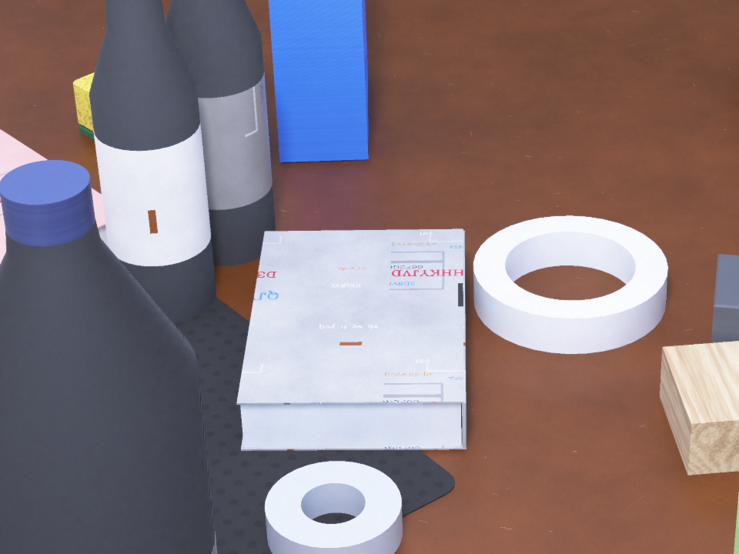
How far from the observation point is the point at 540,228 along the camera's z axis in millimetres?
1156

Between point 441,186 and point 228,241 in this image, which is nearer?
point 228,241

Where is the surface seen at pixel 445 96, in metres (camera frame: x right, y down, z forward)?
(0.054, -0.127, 1.360)

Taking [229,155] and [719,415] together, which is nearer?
[719,415]

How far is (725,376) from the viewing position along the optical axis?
1.006 meters

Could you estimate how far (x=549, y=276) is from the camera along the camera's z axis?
1.155 metres

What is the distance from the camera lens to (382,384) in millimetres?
1012

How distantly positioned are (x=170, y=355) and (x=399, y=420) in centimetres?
35.6

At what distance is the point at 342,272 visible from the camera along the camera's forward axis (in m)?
1.107

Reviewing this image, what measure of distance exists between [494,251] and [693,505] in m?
0.230

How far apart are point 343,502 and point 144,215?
0.722 feet

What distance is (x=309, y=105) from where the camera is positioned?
126.1 centimetres

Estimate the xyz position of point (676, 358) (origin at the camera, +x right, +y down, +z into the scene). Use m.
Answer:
(0.162, 0.043, 1.021)

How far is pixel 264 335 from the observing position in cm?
105.5

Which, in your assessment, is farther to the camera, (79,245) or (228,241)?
(228,241)

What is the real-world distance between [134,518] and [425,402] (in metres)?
0.351

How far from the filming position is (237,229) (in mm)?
1166
